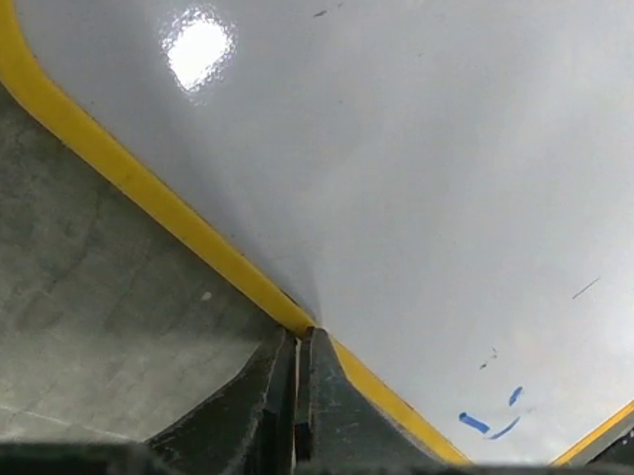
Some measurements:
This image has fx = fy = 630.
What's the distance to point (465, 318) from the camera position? Approx. 0.176 m
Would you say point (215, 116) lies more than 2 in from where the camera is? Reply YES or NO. YES
